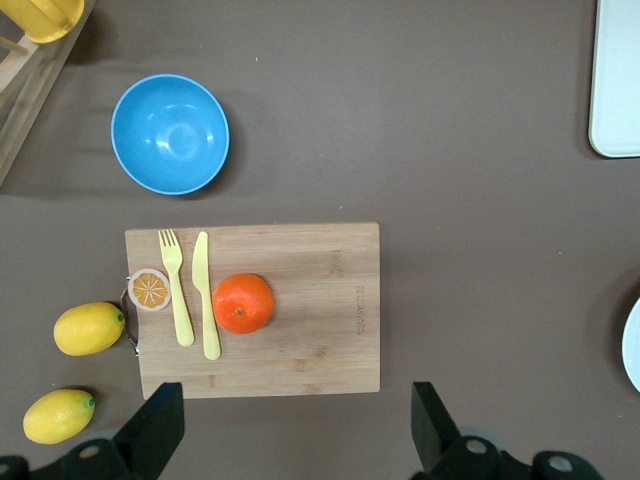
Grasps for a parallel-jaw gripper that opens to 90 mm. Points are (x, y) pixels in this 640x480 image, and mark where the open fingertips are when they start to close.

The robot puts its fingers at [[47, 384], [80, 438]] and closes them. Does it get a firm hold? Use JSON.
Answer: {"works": true}

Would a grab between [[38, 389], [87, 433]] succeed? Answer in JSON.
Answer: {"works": true}

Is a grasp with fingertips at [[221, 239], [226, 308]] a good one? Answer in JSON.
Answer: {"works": false, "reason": "finger_hits_object"}

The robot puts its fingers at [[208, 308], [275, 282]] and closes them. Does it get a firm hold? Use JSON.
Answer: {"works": true}

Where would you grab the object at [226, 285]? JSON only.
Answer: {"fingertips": [[212, 284], [275, 318]]}

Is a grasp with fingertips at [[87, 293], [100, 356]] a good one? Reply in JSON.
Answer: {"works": true}

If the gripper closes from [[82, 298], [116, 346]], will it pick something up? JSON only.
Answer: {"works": true}

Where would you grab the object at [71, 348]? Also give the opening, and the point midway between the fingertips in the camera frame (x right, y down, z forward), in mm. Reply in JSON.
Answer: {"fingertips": [[73, 298], [114, 352]], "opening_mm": 88, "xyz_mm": [-298, 106, 502]}

